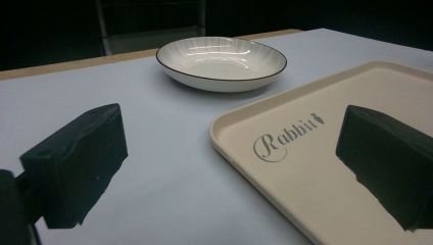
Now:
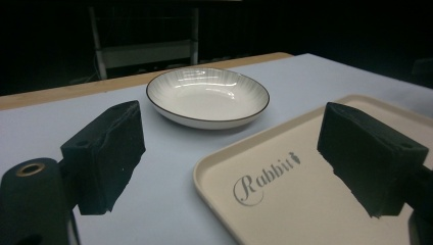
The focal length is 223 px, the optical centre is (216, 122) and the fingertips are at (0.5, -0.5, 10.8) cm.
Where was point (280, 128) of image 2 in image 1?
[299, 90]
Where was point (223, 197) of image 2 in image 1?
[243, 154]
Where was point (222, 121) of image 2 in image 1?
[238, 81]
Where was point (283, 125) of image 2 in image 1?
[302, 87]
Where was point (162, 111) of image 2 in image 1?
[173, 73]
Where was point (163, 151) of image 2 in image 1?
[176, 114]
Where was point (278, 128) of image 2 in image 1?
[297, 90]
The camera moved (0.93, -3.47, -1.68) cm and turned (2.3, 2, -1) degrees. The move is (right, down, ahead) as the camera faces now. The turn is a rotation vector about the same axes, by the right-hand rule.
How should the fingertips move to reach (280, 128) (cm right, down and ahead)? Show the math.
Same point in image 1: (299, 90)
Lens distortion: small
With the camera's turn undone = (299, 90) rotated by (-2.3, -2, 1) degrees = (290, 101)
Parallax in y = 101 − 128 = -27 px
Pixels from centre = 101 − 122 = -21 px
Depth = (focal length × move down − pixels from centre × move ahead) / parallax = (223 × (-3.47) − (-21) × (-1.68)) / (-27) = (-773.81 − 35.28) / (-27) = -809.09 / (-27) = 30.0 cm
Right of the camera = (x − centre x) × depth / focal length = (280 − 216) × 30.0 / 223 = 8.6 cm
Down from the camera = (y − centre y) × depth / focal length = (128 − 122) × 30.0 / 223 = 0.8 cm
Offset = (right, down, depth) − fingertips = (8.6, 0.8, 30.0) − (0.5, -0.5, 10.8) = (8.1, 1.3, 19.2) cm
Between the fingers? no
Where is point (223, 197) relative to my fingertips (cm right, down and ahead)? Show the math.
Same point in image 1: (243, 154)
Lens distortion: small
With the camera's turn undone = (243, 154) rotated by (-2.3, -2, 1) degrees = (235, 163)
Parallax in y = 163 − 197 = -34 px
Pixels from centre = 163 − 122 = 41 px
Depth = (focal length × move down − pixels from centre × move ahead) / parallax = (223 × (-3.47) − 41 × (-1.68)) / (-34) = (-773.81 − (-68.88)) / (-34) = -704.93 / (-34) = 20.7 cm
Right of the camera = (x − centre x) × depth / focal length = (223 − 216) × 20.7 / 223 = 0.6 cm
Down from the camera = (y − centre y) × depth / focal length = (197 − 122) × 20.7 / 223 = 7.0 cm
Offset = (right, down, depth) − fingertips = (0.6, 7.0, 20.7) − (0.5, -0.5, 10.8) = (0.1, 7.5, 9.9) cm
Between the fingers? no
